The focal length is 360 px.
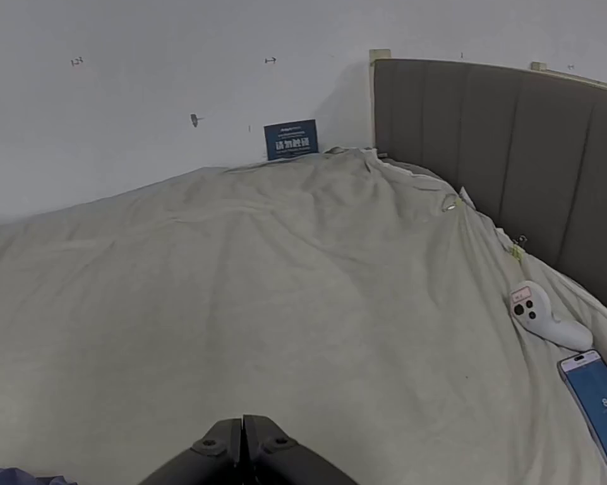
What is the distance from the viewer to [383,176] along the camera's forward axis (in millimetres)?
858

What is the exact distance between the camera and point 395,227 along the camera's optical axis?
0.647 meters

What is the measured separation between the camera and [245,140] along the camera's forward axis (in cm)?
115.8

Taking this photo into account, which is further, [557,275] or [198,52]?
[198,52]

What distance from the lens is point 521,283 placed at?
1.384 ft

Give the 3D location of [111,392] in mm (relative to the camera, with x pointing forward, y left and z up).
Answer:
(371, 233, -185)

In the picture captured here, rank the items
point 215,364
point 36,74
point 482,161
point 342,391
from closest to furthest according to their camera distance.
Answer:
point 342,391
point 215,364
point 482,161
point 36,74

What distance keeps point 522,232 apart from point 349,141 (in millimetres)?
803

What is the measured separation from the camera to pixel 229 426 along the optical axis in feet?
0.317

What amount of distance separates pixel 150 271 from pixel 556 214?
0.682 m

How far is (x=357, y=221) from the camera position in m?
0.684

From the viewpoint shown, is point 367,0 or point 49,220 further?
point 367,0

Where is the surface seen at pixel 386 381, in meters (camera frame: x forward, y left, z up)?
(0.380, -0.097, -0.154)

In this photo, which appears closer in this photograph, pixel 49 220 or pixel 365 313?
pixel 365 313

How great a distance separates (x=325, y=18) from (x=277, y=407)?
113.9 cm

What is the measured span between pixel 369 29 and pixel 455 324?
1.047 metres

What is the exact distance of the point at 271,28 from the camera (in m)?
1.015

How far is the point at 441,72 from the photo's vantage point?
2.336 feet

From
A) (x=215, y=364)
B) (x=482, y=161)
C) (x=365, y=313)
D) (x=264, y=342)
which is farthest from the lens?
(x=482, y=161)

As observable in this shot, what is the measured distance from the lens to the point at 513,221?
22.59 inches

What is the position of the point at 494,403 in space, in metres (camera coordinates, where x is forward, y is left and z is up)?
(0.336, -0.216, -0.170)

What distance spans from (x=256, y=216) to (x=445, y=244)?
0.382 metres

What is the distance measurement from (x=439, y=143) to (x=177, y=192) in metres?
0.689
